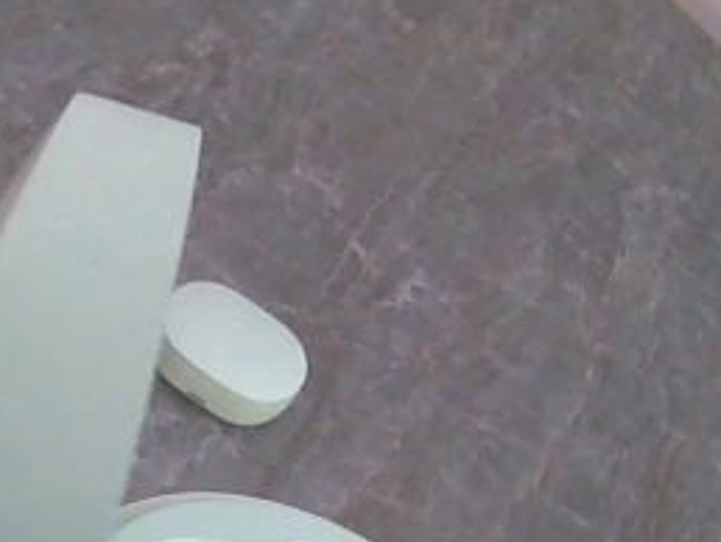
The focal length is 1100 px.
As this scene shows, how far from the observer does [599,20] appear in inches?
27.43

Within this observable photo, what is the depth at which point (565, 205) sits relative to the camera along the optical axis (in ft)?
1.886

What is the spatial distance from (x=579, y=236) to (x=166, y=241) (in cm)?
51.8

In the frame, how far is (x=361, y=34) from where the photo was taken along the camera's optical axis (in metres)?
0.588

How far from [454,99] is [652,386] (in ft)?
0.588

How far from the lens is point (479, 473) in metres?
0.446

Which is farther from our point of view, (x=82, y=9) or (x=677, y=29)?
(x=677, y=29)

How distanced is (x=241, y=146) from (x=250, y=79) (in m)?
0.045

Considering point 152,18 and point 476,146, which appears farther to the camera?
point 476,146

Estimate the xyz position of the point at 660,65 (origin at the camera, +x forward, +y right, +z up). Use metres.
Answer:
(0.695, 0.177, 0.121)

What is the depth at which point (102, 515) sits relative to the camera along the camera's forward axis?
0.163 ft

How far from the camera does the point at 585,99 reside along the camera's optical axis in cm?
64.0

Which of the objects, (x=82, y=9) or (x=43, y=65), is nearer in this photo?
(x=43, y=65)

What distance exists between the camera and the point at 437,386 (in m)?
0.465

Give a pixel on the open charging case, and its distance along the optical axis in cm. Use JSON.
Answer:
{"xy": [286, 523], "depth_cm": 9.4}

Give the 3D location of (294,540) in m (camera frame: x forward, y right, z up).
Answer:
(0.092, -0.006, -0.023)

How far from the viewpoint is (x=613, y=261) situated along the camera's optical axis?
0.565 m

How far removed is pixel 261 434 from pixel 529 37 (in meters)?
0.335
